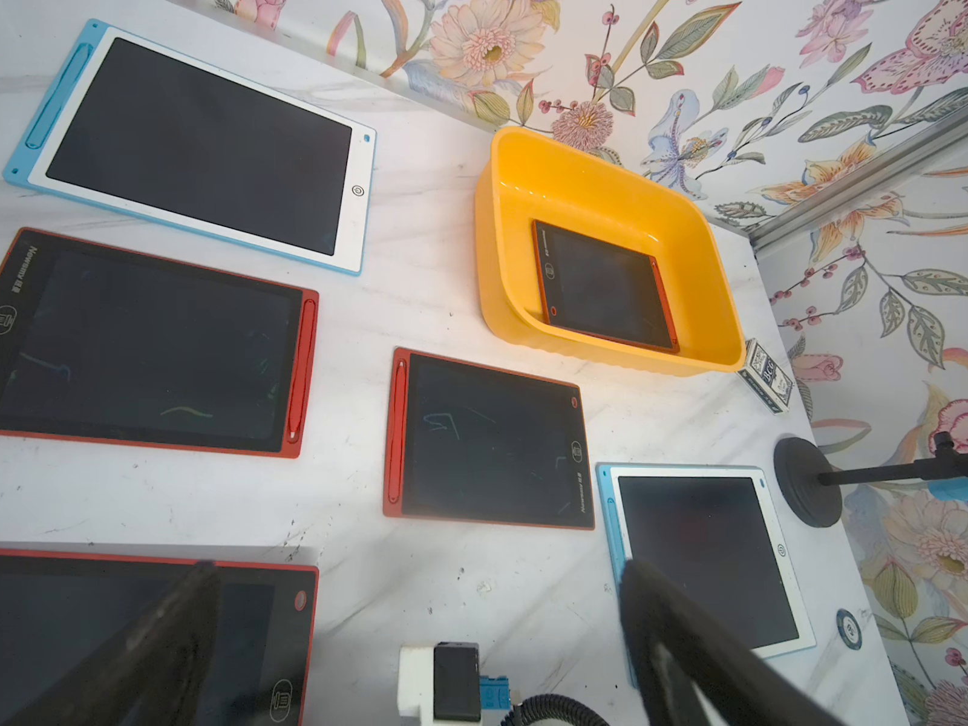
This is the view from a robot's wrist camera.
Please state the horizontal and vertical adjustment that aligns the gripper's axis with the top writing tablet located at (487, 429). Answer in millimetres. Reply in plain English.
Move 62 mm to the right and 154 mm down.
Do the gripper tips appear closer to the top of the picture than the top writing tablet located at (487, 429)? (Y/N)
N.
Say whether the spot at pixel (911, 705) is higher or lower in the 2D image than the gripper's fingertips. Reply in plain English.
The spot at pixel (911, 705) is lower in the 2D image.
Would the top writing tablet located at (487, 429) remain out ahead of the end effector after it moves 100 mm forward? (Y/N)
Y
